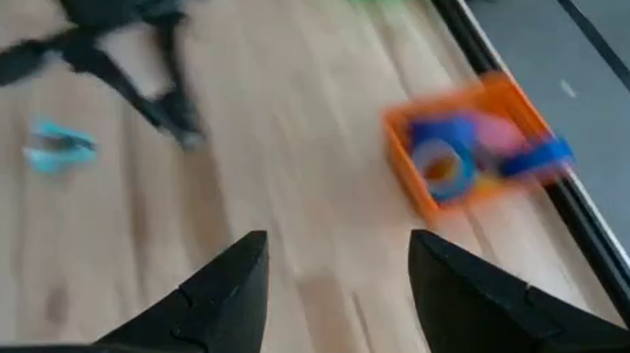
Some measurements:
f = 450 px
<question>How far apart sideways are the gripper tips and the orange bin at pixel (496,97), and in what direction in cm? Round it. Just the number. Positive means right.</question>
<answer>+19</answer>
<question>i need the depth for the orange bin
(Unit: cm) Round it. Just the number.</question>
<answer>46</answer>
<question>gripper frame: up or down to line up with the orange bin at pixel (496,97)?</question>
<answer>down</answer>
